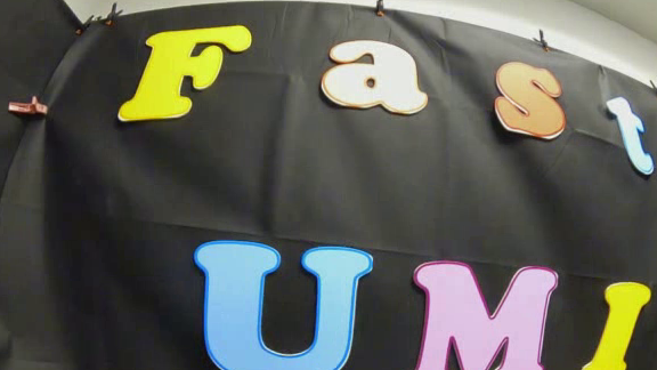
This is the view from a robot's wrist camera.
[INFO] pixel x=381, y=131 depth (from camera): 762 millimeters
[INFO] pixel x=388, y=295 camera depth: 649 millimeters
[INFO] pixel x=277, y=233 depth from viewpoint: 670 millimeters
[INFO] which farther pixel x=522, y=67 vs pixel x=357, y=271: pixel x=522, y=67
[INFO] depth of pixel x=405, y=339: 628 millimeters
